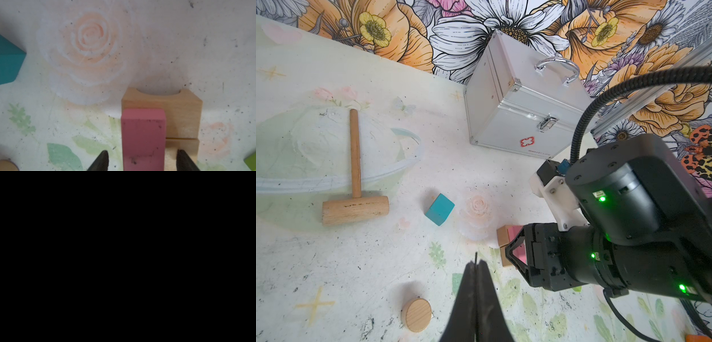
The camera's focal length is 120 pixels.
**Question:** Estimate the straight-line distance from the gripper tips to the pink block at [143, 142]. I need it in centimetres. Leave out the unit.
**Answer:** 2.2

